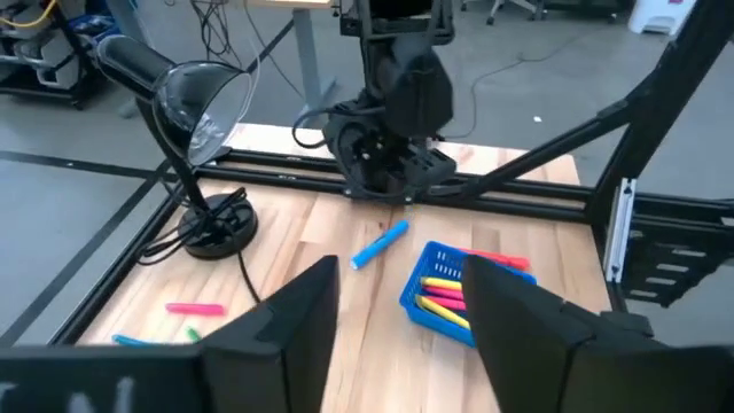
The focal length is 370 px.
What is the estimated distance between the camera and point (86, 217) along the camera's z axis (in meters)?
1.825

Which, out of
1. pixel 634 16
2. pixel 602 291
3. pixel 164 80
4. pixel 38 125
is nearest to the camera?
pixel 164 80

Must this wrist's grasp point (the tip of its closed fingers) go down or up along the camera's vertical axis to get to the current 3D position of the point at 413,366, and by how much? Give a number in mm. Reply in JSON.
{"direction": "down", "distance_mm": 180}

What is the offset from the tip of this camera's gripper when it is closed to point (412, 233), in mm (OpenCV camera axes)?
(60, 20, 508)

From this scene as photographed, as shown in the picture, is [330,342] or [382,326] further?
[382,326]

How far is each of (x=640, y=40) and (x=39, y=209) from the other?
13.855 ft

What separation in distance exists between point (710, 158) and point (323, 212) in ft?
7.685

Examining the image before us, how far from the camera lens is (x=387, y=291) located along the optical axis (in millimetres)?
545

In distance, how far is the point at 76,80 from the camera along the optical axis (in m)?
2.441

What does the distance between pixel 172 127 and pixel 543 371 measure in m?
0.443

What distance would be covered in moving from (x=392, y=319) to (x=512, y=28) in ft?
11.061

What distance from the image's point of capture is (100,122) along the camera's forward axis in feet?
7.861

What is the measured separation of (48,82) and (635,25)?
168.99 inches

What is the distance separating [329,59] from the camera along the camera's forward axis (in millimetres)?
2854

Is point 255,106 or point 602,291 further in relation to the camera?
point 255,106

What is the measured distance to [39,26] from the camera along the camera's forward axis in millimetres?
2178

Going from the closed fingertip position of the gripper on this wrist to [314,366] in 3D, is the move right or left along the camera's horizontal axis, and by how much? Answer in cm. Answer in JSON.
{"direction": "left", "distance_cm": 2.2}

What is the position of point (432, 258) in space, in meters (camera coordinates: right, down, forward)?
(0.091, 0.071, 0.539)

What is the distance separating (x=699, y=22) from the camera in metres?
0.389

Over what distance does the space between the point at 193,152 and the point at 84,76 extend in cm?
282.6

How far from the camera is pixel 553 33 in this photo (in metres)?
3.072

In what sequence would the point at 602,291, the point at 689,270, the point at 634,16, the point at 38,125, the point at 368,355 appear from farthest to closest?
1. the point at 634,16
2. the point at 38,125
3. the point at 689,270
4. the point at 602,291
5. the point at 368,355

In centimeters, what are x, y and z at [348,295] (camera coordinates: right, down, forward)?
(-3.2, 12.5, 54.2)

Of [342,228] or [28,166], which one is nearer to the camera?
[342,228]

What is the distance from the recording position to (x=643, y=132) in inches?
19.00

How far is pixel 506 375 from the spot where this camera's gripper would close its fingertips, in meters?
0.039

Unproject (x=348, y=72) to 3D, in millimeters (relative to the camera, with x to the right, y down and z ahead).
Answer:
(-160, -997, 2699)
